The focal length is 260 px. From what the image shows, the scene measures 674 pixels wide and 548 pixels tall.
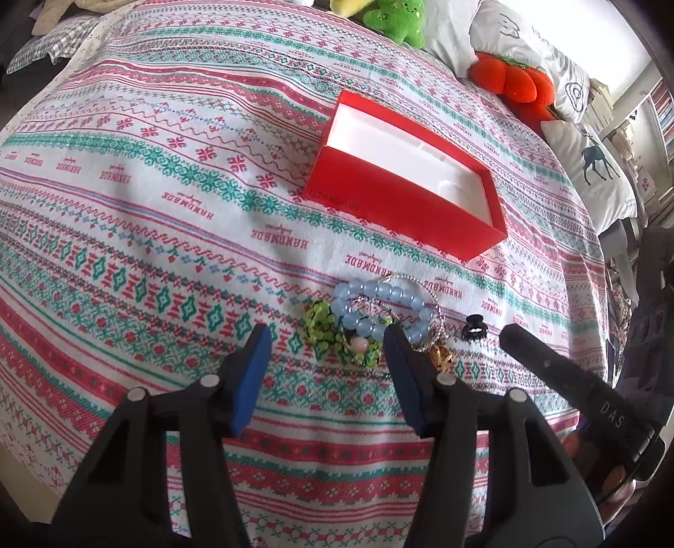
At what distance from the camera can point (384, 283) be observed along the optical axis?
18.5 cm

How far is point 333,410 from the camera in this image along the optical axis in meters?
0.137

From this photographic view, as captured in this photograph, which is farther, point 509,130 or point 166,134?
point 509,130

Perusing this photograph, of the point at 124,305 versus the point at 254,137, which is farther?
the point at 254,137

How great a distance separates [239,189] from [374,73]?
295 millimetres

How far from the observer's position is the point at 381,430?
0.139 meters

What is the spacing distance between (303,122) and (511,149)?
416mm

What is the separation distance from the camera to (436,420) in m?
0.062

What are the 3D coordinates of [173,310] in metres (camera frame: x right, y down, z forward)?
(-0.091, 0.027, 0.134)

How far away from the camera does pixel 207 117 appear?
0.583 feet

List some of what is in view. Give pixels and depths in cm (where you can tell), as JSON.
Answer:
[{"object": "black clip", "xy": [475, 333], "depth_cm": 19.1}, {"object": "orange plush", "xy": [514, 80]}, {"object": "red box", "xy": [404, 202], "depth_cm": 18.5}, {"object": "light blue bead bracelet", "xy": [381, 310]}, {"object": "silver chain", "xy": [438, 318]}]

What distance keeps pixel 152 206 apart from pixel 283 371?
0.136 m

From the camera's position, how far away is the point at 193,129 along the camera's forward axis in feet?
0.567

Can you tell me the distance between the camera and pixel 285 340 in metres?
0.154

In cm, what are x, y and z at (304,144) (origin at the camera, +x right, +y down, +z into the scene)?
(-2.0, -11.3, 22.4)

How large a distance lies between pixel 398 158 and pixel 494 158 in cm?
29.3

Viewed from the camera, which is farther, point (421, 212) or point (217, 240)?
point (421, 212)

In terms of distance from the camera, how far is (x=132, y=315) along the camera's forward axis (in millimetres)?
123
